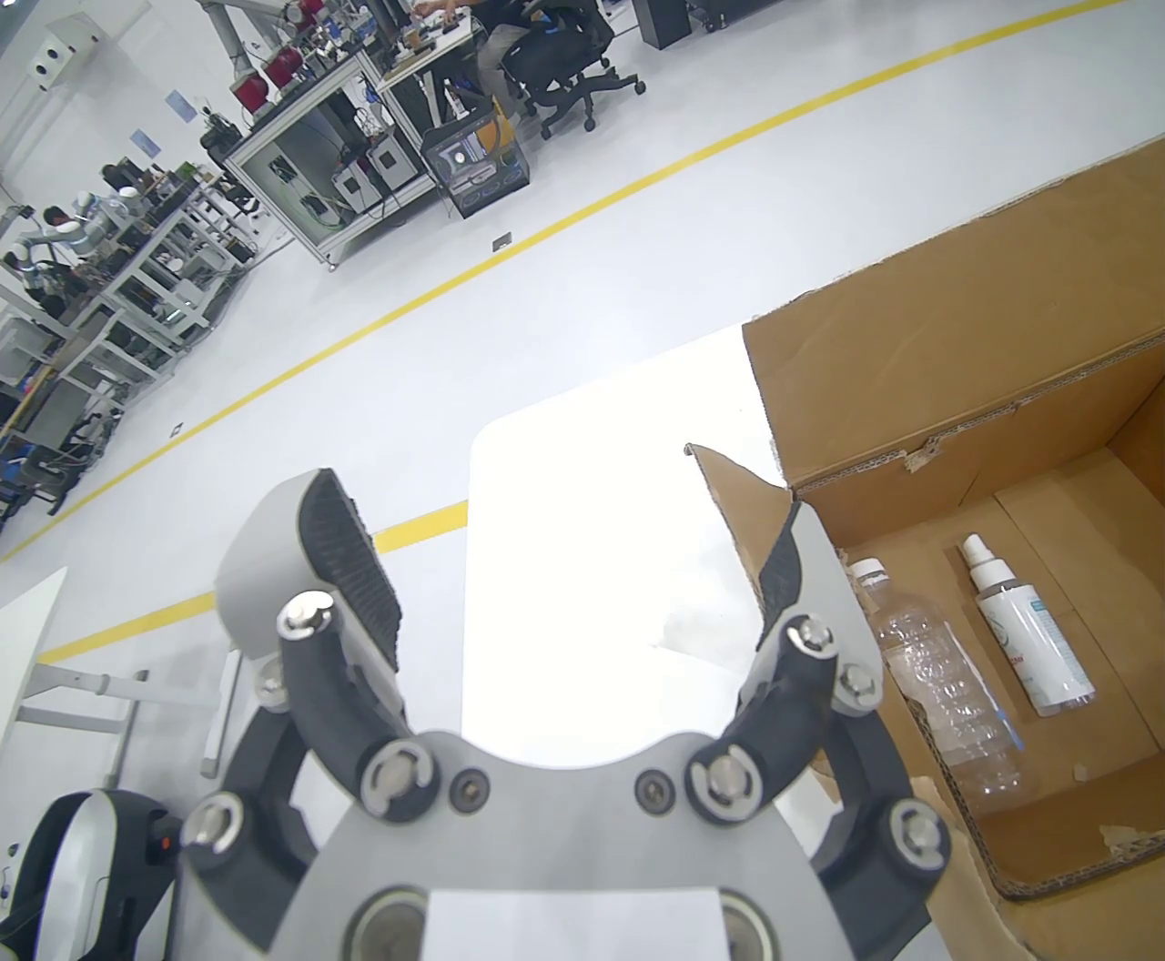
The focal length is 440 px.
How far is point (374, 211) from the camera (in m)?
2.817
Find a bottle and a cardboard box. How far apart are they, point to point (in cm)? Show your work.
Bottle: at (977, 742), depth ≈ 28.3 cm
Cardboard box: at (980, 379), depth ≈ 25.5 cm
Offset across the image ≈ 24.9 cm
Depth offset = 28.3 − 25.5 = 2.8 cm
Distance = √(offset across the image² + depth offset²) = √(24.9² + 2.8²) = 25.1 cm
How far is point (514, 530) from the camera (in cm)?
58.1
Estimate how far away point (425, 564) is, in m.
1.435
